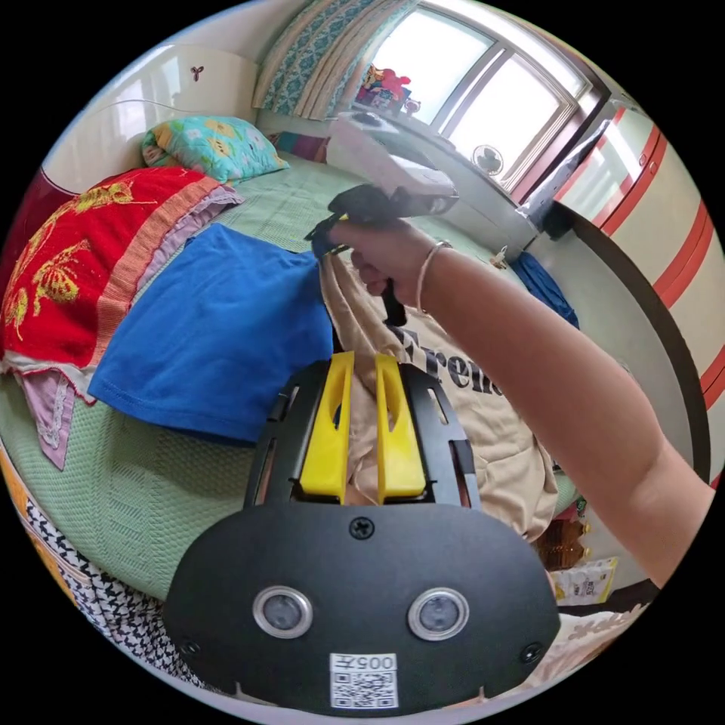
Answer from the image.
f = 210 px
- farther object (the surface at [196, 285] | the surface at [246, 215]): The surface at [246, 215].
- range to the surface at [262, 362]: 294 mm.
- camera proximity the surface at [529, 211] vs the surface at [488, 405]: The surface at [488, 405].
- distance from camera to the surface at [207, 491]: 231 mm.
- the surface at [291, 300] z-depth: 395 mm.
